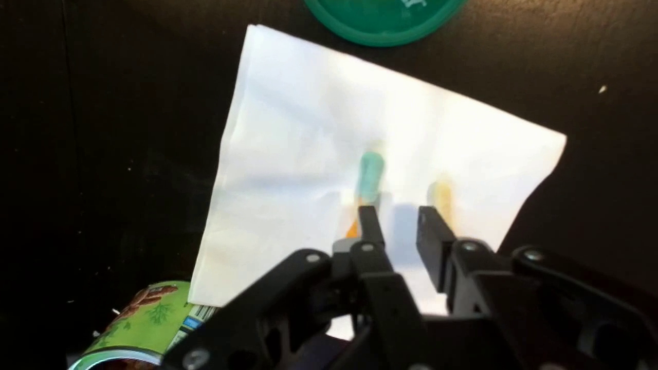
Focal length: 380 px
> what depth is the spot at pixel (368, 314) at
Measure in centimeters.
9cm.
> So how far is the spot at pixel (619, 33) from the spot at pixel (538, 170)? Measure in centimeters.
7cm.
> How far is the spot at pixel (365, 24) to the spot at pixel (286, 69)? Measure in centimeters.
4cm.
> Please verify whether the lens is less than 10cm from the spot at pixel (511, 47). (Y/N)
N.
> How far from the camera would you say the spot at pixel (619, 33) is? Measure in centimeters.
17cm.
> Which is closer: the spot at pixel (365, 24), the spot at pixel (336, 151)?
The spot at pixel (365, 24).
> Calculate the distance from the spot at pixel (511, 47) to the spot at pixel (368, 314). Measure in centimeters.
15cm.
